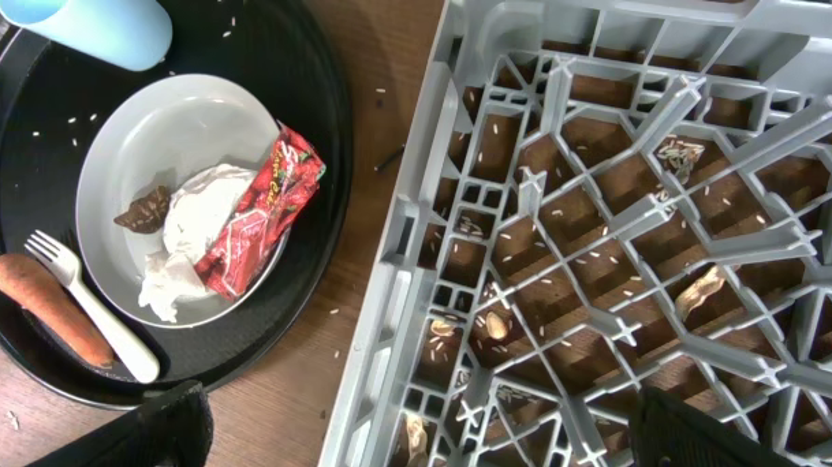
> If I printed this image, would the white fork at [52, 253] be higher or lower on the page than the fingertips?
The white fork at [52, 253] is higher in the image.
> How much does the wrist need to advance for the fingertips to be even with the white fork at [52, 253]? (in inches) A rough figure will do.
Around 10 in to go.
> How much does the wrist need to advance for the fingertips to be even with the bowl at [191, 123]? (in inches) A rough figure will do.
Around 11 in to go.
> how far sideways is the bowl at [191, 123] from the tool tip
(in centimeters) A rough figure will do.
Close to 18 cm to the left.
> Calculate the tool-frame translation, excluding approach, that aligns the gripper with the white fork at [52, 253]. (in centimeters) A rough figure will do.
Shift 30 cm to the left and 8 cm down.
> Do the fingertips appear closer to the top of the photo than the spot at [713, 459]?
Yes.
